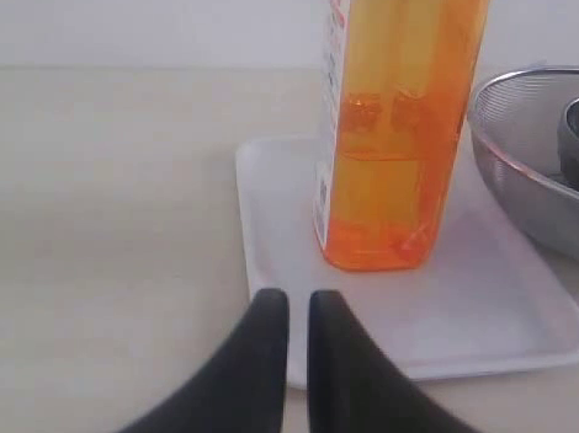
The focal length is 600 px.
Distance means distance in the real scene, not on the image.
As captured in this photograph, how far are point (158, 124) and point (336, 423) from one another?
0.519 m

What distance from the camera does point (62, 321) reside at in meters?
0.362

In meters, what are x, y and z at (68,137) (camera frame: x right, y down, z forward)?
(-0.194, -0.070, 0.538)

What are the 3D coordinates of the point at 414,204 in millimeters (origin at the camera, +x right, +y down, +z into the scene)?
(76, -7, 367)

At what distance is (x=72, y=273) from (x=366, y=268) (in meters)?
0.189

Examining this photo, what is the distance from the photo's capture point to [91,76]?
64.3 cm

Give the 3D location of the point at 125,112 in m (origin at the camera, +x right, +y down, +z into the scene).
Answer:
(-0.157, -0.100, 0.581)

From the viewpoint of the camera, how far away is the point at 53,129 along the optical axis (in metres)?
0.547

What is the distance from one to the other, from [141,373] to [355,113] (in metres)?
0.182

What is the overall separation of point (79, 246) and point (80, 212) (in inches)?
1.63

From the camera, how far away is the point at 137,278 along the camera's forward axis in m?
0.393

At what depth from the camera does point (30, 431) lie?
0.995ft

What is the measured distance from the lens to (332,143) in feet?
1.150

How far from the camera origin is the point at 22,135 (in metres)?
0.538

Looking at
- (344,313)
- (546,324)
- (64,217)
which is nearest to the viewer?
(344,313)

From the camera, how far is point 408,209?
369 mm

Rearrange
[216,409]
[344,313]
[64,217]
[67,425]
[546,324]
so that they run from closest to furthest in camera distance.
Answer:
[216,409]
[344,313]
[67,425]
[546,324]
[64,217]

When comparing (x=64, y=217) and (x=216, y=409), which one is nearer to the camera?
(x=216, y=409)

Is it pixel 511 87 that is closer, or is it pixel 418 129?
pixel 418 129

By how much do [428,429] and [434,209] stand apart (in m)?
0.314

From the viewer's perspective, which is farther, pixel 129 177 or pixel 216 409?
pixel 129 177

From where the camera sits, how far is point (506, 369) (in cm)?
33.6

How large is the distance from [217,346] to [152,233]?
118 millimetres
